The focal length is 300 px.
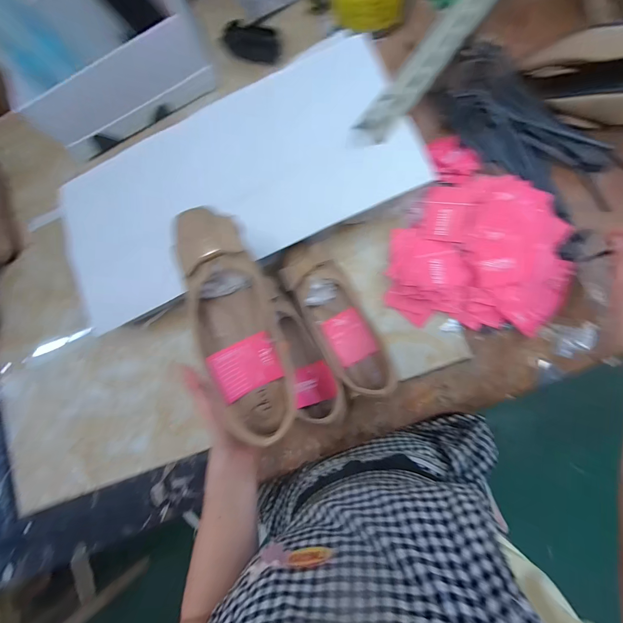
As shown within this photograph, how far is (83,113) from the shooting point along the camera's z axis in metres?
0.54

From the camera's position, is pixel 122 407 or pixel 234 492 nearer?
pixel 234 492

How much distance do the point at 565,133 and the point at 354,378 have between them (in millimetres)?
473

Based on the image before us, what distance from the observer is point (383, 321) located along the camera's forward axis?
443mm

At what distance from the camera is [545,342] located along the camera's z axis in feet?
1.37

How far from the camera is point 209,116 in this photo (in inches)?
18.54

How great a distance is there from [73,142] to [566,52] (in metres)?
0.80

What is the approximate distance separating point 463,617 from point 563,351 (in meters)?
0.36

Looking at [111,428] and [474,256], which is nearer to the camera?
[474,256]

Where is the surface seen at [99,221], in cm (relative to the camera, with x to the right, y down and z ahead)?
(-35.3, -15.0, 50.4)

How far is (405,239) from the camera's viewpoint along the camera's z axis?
44.5cm

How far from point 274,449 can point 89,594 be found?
3.762ft

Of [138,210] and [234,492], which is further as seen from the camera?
[138,210]

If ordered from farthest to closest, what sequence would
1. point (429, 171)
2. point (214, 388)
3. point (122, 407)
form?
point (122, 407) → point (429, 171) → point (214, 388)

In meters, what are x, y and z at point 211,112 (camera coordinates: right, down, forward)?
(-0.157, -0.311, 0.473)

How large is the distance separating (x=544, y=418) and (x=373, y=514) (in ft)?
3.50

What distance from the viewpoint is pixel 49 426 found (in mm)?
545

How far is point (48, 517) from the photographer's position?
52.1 centimetres

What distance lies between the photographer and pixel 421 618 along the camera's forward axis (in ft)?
0.63

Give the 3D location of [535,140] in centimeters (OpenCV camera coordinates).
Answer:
(33.0, -25.2, 44.6)

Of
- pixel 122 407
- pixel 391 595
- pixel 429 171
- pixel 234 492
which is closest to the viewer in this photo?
pixel 391 595

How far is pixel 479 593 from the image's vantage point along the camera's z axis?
20.1cm

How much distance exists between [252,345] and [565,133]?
0.54 metres
